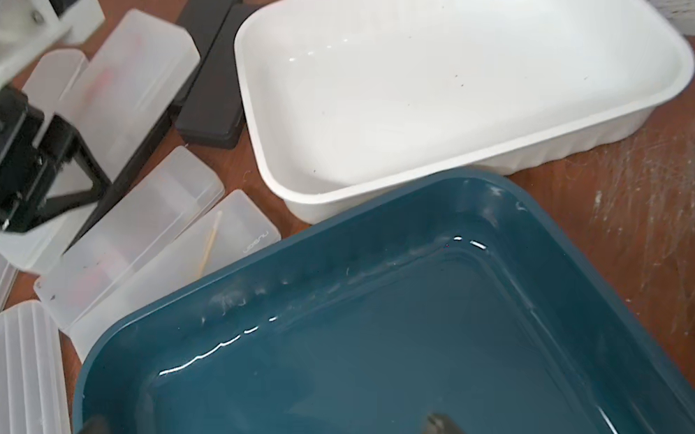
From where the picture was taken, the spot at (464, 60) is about 50.5 cm away.
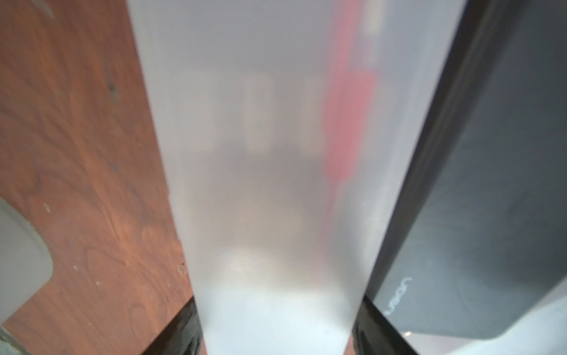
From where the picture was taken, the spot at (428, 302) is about 8.4 cm away.
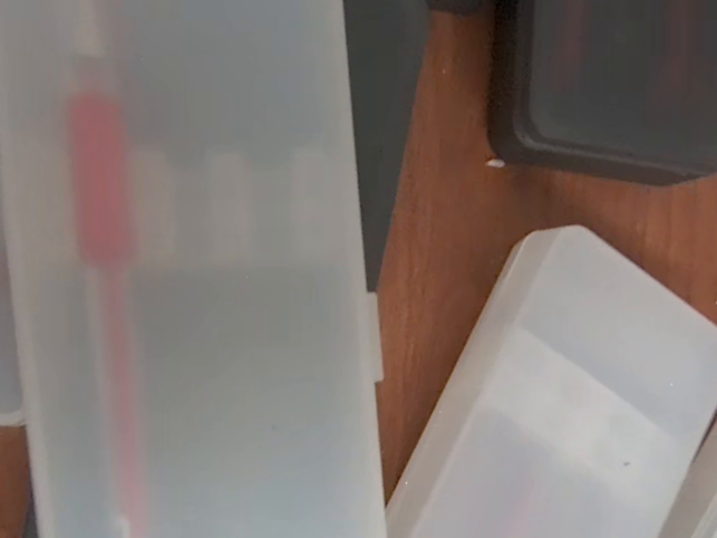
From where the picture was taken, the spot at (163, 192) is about 15.7 cm away.
